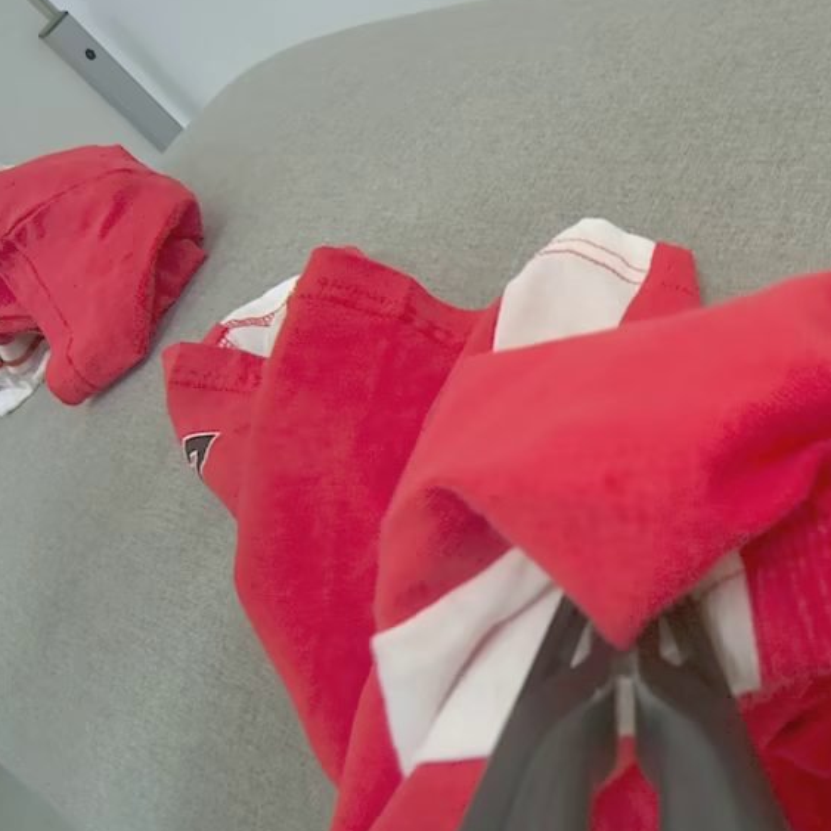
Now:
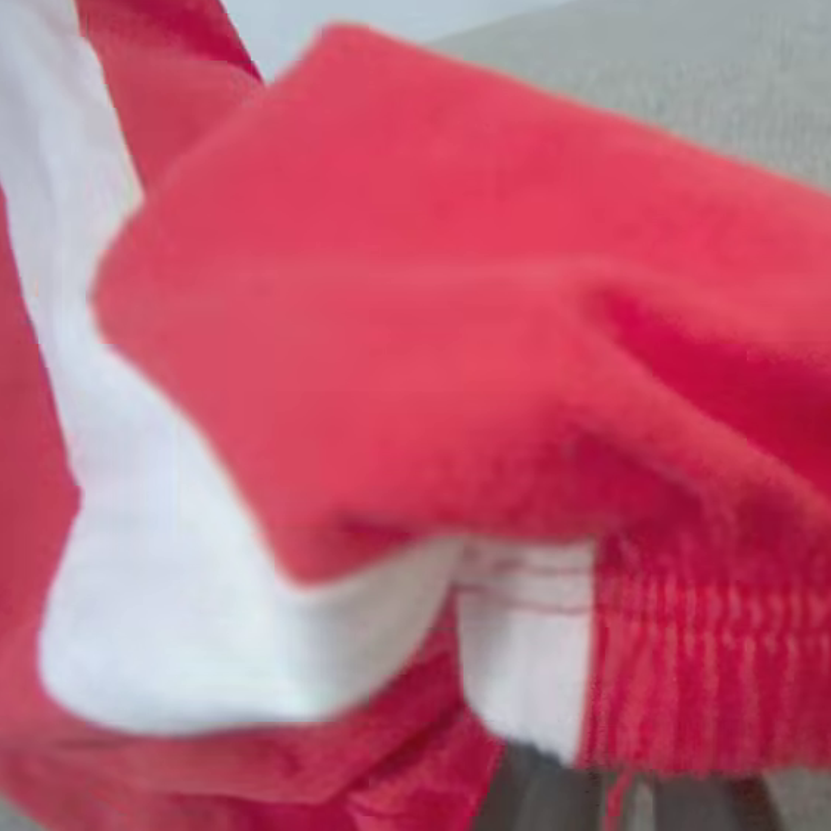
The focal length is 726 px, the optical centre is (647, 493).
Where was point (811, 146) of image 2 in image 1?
out of view
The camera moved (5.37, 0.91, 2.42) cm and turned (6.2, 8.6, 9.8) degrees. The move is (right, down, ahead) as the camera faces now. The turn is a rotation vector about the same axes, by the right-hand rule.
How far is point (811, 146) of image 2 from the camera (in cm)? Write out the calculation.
In image 1: out of view, so can't triangulate
Depth by eye ≈ 18.0 cm
